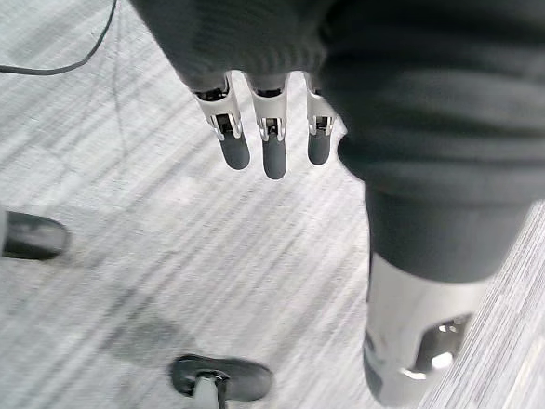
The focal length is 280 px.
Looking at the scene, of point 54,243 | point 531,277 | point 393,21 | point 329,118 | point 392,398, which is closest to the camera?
point 393,21

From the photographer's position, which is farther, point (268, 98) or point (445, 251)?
point (268, 98)

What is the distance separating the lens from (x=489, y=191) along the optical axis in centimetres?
5.4

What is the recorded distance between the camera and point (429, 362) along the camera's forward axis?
0.289ft

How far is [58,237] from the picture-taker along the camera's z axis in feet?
1.51

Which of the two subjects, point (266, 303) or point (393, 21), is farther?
point (266, 303)

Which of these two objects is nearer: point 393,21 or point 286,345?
point 393,21

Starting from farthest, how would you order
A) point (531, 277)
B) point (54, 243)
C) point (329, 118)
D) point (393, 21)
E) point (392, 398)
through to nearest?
point (531, 277), point (54, 243), point (329, 118), point (392, 398), point (393, 21)

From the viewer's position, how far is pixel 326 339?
549mm

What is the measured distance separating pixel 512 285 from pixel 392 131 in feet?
3.21

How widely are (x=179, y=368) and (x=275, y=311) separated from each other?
0.619 feet

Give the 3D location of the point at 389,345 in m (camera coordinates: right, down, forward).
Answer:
(0.039, 0.047, 0.091)

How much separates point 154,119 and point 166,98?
4.6 centimetres

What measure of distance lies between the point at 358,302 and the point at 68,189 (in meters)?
0.58

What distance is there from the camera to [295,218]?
0.56 metres

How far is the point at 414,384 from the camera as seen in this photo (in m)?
0.10

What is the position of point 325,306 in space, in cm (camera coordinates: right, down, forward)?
(10.6, 20.7, 55.7)

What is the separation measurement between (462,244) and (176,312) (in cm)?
51.1

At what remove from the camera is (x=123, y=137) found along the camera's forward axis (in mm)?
520

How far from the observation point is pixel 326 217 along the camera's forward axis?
58.6cm

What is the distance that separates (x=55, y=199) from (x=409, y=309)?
0.56 m

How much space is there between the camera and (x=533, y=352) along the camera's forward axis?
76.2 cm

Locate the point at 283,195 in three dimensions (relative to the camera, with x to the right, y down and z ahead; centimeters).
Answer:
(2.1, -1.8, 56.4)
